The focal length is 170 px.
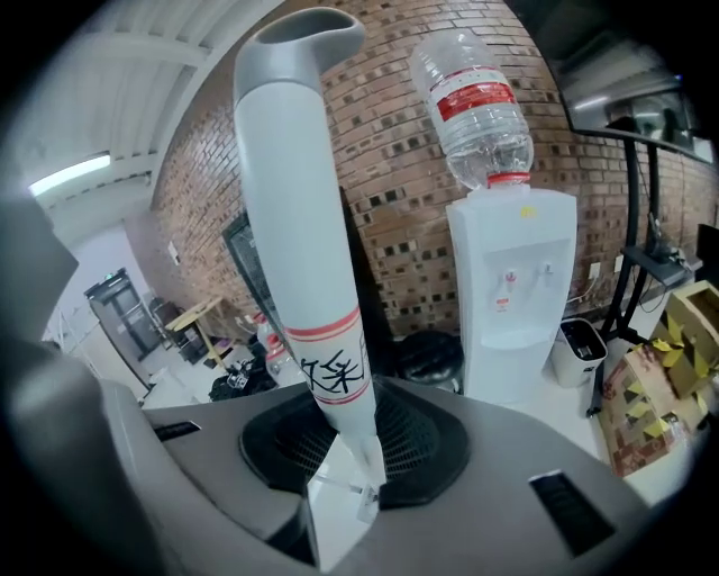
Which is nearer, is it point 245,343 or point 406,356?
point 406,356

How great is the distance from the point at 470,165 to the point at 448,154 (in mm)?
80

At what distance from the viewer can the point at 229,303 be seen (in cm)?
163.5

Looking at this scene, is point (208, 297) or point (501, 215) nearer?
point (501, 215)

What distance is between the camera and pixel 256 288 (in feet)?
2.121

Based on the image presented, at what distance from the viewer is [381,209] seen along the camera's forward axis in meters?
0.764

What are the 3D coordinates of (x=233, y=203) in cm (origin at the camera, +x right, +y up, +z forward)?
(-91.5, 62.3, 97.8)

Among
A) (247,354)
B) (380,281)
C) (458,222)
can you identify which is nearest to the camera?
(458,222)

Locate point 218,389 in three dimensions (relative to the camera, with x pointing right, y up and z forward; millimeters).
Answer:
(-1271, -898, 1129)

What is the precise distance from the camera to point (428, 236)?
76.2cm

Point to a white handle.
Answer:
(306, 260)

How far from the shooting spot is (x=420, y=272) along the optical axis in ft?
2.830

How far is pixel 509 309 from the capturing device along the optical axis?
41.2 cm

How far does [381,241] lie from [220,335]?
271.6 cm

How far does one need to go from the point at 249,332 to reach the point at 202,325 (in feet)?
4.638

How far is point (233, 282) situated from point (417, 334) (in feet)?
5.483

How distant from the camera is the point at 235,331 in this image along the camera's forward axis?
1.880 m

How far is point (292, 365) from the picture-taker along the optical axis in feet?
2.821
